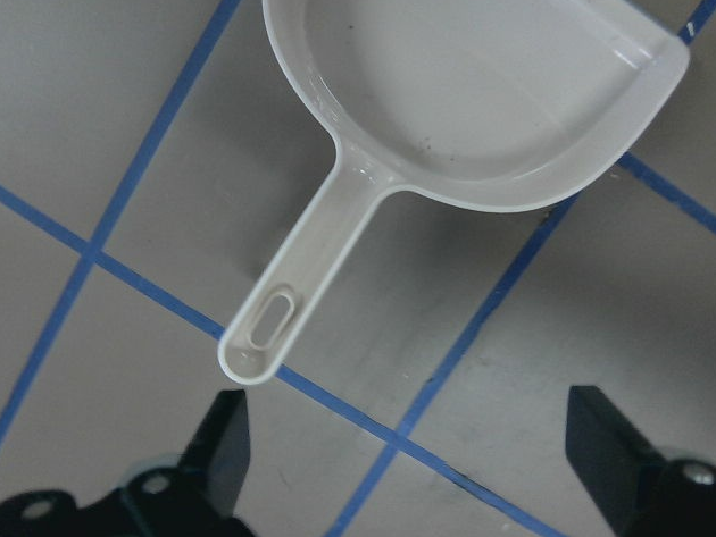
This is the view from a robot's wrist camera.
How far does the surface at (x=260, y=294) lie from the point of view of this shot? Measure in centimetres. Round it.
26
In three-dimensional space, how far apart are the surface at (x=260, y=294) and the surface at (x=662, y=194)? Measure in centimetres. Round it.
25
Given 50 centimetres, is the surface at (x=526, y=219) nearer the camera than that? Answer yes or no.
yes
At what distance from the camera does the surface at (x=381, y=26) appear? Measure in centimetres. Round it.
31
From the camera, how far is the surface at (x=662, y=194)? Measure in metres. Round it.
0.33
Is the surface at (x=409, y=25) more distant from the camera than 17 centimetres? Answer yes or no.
yes
